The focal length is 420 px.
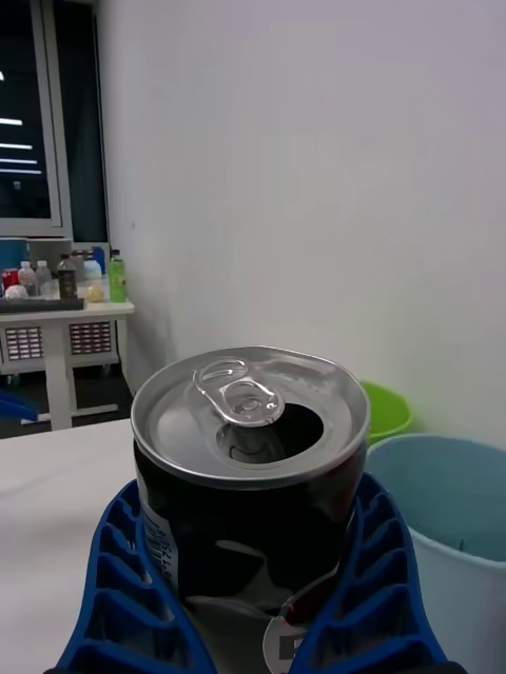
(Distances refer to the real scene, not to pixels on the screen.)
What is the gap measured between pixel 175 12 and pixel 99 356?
2.730m

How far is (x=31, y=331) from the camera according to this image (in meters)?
3.280

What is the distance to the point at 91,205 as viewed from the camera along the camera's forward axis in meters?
3.437

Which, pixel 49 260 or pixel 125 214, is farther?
pixel 125 214

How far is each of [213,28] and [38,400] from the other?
8.818 feet

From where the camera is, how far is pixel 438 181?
1.418 ft

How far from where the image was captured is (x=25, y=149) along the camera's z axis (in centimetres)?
313.8

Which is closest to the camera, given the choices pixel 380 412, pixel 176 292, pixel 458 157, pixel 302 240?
pixel 458 157

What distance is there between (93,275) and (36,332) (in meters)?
1.360

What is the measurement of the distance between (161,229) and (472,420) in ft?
4.791

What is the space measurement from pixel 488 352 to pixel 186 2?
1.288 metres

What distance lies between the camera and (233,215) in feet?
3.151

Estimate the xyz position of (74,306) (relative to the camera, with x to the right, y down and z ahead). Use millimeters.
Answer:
(-636, -121, 1506)

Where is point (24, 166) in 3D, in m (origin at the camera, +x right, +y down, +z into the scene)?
(-1.730, -1.341, 3.165)

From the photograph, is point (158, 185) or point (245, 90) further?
point (158, 185)

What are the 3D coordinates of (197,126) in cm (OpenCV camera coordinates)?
(-14.2, -59.2, 114.1)

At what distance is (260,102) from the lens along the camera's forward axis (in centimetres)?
78.9

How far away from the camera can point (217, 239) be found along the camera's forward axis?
107.5 centimetres

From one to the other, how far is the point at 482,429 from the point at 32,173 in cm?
366.0

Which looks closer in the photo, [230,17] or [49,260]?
[230,17]

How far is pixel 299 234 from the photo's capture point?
0.698 meters

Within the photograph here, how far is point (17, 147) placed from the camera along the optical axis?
3117 millimetres

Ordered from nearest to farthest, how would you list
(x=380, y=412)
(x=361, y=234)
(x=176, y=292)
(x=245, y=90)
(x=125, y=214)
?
(x=380, y=412) → (x=361, y=234) → (x=245, y=90) → (x=176, y=292) → (x=125, y=214)
